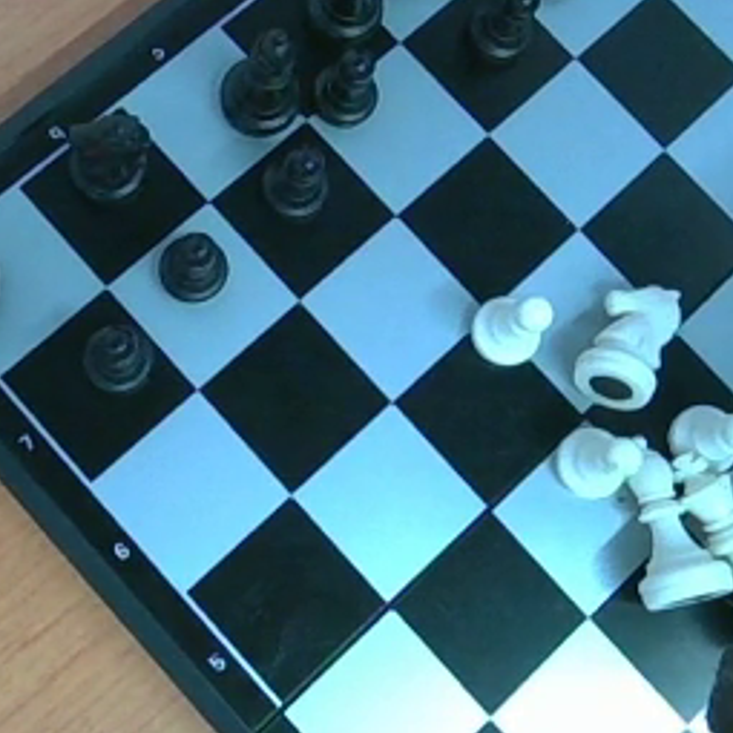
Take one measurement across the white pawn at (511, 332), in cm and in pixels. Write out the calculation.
True size ≈ 1.6 cm
Edge pixels: (472, 332), (544, 332)
Size in pixels = 544 - 472 = 72 px
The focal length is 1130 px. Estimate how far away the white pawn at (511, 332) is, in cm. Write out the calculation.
Distance = focal length * true size / size in pixels = 1130 * 1.6 / 72 = 25.1 cm
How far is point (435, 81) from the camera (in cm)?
27.6
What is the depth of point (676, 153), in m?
0.28
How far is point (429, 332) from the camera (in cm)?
26.2
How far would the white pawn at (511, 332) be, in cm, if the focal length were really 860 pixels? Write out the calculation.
Distance = focal length * true size / size in pixels = 860 * 1.6 / 72 = 19.1 cm
